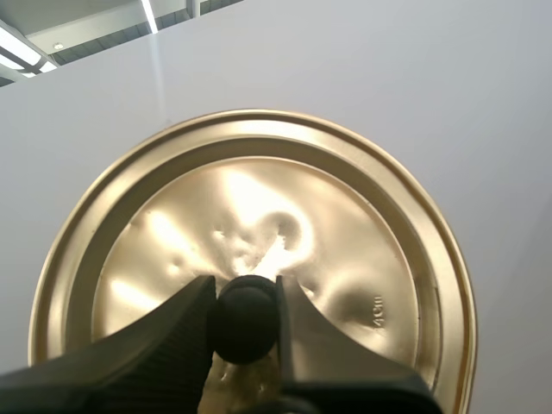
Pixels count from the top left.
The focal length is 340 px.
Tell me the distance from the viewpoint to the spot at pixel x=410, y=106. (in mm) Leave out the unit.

434

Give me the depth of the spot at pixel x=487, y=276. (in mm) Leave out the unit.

432

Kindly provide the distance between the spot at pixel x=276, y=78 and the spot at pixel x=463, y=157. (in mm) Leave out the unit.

261

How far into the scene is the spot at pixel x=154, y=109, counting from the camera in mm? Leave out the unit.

430

